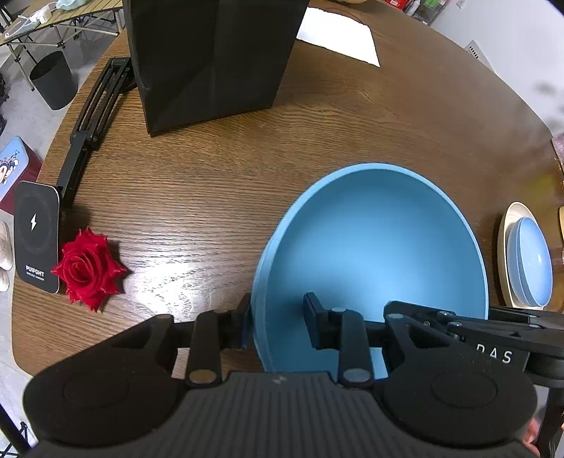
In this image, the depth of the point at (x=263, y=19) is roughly 14.2 cm.
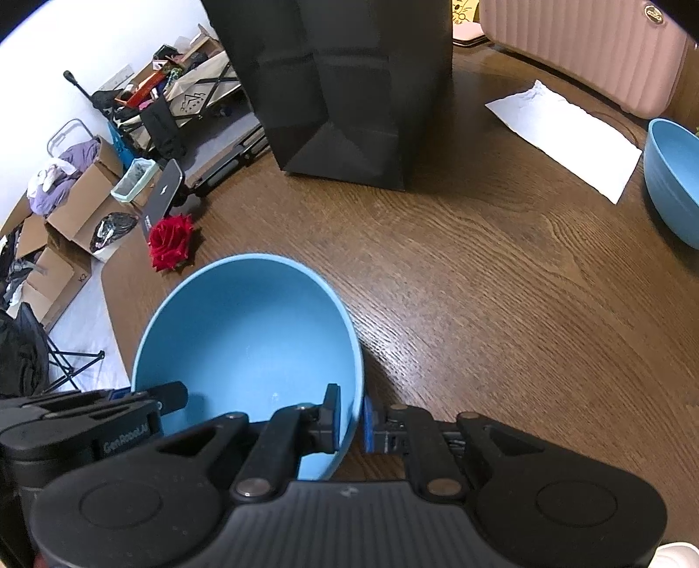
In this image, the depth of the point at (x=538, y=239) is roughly 22.5 cm.
